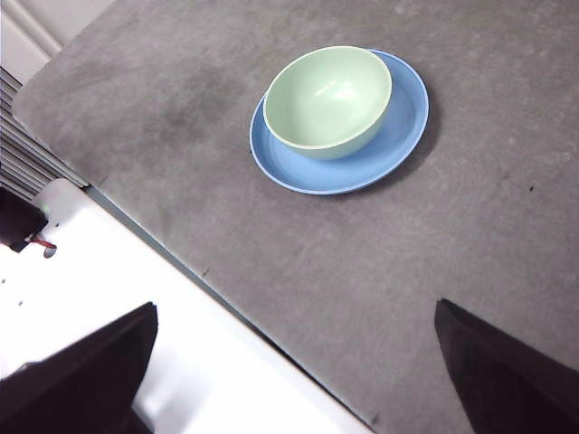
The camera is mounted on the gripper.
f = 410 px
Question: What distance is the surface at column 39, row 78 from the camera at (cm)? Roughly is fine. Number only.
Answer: 70

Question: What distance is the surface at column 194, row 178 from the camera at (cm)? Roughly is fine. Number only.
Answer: 50

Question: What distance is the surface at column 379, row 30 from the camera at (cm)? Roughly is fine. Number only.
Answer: 52

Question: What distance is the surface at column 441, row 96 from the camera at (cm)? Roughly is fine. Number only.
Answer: 45

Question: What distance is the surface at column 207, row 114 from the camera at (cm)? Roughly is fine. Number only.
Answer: 55

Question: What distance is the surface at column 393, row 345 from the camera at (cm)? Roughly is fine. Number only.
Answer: 35

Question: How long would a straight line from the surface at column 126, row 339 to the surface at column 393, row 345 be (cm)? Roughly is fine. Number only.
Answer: 29

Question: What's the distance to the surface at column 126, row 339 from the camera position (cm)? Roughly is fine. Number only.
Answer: 10

